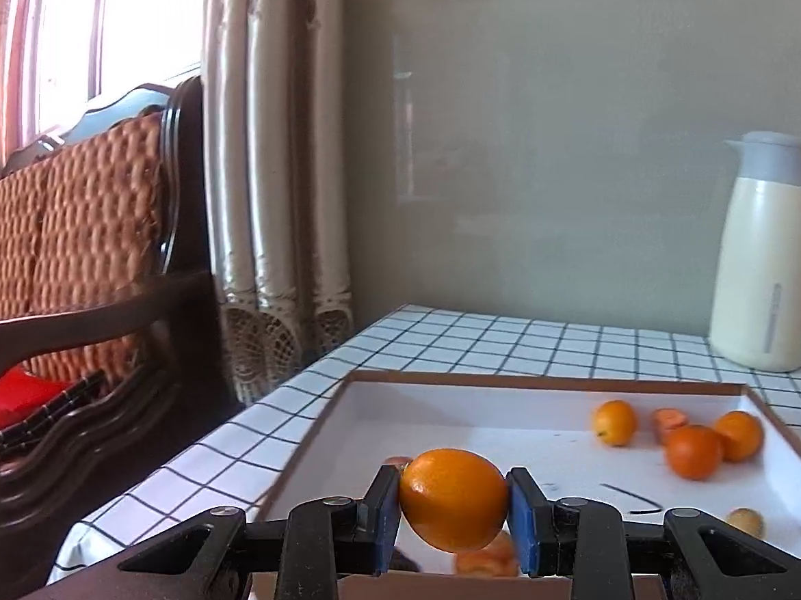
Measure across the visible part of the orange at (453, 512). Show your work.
Actual size ≈ 2.9 cm
Edge pixels: (453, 449), (453, 552)
Size in the image = 552 - 449 = 103 px
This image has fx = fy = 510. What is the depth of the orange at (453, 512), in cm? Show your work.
Distance = focal length · actual size / size in the image = 510 · 2.9 / 103 = 14.4 cm
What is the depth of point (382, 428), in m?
0.404
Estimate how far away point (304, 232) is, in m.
0.693
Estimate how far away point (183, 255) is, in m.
0.711
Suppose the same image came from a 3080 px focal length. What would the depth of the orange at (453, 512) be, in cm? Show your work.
Distance = focal length · actual size / size in the image = 3080 · 2.9 / 103 = 86.7 cm
